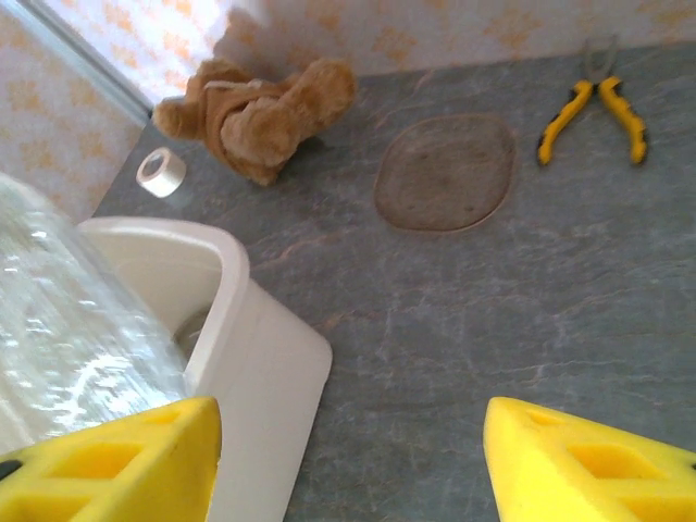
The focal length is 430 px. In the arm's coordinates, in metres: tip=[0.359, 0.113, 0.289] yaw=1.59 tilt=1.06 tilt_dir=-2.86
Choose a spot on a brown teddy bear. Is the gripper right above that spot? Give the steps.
Brown teddy bear: pixel (252, 122)
Going straight down, the gripper lands at: (514, 482)
Gap right in the picture ≈ -0.173 m
Gap up in the picture ≈ 0.318 m
Picture right, in the arm's axes = (cos(yaw), sin(yaw)) = (cos(1.59), sin(1.59)) = (-0.019, 1.000)
Picture up, in the arm's axes = (-sin(yaw), cos(yaw)) = (-1.000, -0.019)
Move = gap right * picture right + gap up * picture up = -0.173 * (-0.019, 1.000) + 0.318 * (-1.000, -0.019) = (-0.315, -0.179) m
New position = tip + move = (0.359, 0.113) + (-0.315, -0.179) = (0.044, -0.066) m
Length of the move = sqrt((-0.315)^2 + (-0.179)^2) = 0.362 m
Lined up (within 0.02 m)? 0.362 >= 0.02, so no
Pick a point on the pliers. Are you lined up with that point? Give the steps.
Pliers: pixel (600, 81)
Going straight down, the gripper lands at: (514, 482)
Gap right in the picture ≈ 0.148 m
Gap up in the picture ≈ 0.335 m
Picture right, in the arm's axes = (cos(yaw), sin(yaw)) = (cos(1.59), sin(1.59)) = (-0.019, 1.000)
Picture up, in the arm's axes = (-sin(yaw), cos(yaw)) = (-1.000, -0.019)
Move = gap right * picture right + gap up * picture up = 0.148 * (-0.019, 1.000) + 0.335 * (-1.000, -0.019) = (-0.338, 0.142) m
New position = tip + move = (0.359, 0.113) + (-0.338, 0.142) = (0.021, 0.255) m
Length of the move = sqrt((-0.338)^2 + 0.142^2) = 0.367 m
Lined up (within 0.02 m)? 0.367 >= 0.02, so no
